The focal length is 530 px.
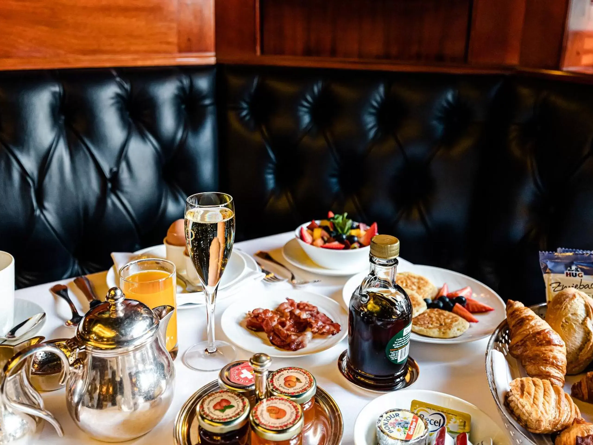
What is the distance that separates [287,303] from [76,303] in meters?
0.35

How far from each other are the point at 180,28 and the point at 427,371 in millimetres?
1293

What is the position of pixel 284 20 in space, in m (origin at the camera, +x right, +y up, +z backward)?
(-0.04, 0.61, -1.60)

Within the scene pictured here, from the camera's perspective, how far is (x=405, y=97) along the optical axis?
1433 mm

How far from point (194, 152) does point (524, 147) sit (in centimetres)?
93

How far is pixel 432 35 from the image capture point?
1.47 metres

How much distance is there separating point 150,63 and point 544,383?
1.35 metres

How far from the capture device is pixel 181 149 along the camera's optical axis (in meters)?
1.59

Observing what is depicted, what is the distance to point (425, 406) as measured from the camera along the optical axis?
2.01 feet

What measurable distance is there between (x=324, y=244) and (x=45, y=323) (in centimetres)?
52

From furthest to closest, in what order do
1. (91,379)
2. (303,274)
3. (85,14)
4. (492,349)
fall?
(85,14), (303,274), (492,349), (91,379)

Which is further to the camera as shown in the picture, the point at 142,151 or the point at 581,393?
the point at 142,151

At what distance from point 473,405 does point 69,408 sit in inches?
18.6

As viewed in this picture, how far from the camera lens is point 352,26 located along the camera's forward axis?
5.08 ft

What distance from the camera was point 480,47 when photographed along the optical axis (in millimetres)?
1388

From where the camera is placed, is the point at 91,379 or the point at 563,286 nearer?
the point at 91,379

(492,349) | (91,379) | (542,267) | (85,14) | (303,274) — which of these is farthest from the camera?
(85,14)

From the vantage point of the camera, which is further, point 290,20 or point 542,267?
point 290,20

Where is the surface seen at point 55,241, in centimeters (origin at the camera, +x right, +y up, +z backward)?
(-66, -5, -146)

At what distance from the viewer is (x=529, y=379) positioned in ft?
2.00

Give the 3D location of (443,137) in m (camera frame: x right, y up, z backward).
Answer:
(0.40, 0.23, -1.44)

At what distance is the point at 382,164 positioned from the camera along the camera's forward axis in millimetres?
1485

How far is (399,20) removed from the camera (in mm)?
1500
